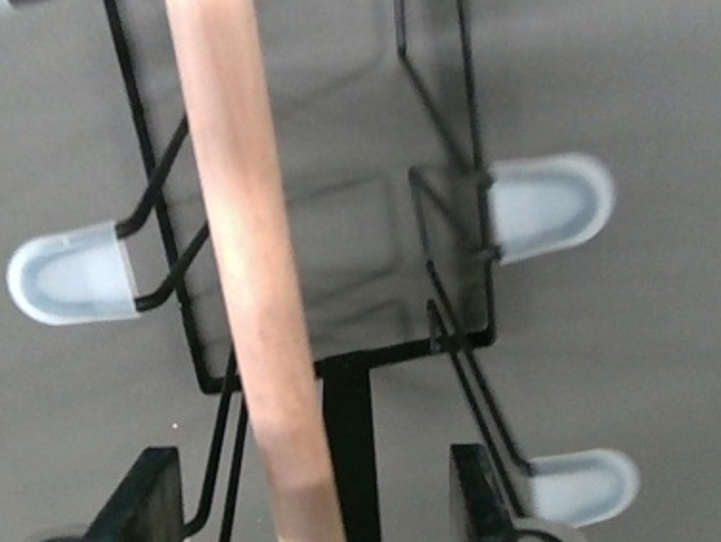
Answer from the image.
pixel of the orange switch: no orange switch visible
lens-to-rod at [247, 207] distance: 12.1 cm
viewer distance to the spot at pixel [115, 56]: 27.8 cm
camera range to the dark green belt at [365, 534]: can't see any dark green belt
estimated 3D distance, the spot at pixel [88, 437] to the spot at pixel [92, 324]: 5.7 cm
